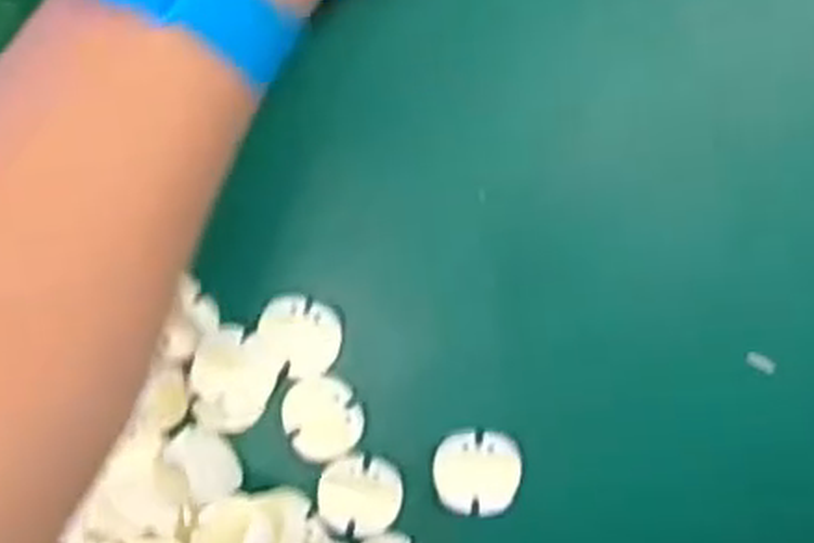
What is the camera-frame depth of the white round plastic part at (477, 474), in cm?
35.5
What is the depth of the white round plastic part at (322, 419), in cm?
36.1
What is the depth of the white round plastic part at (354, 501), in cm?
36.4
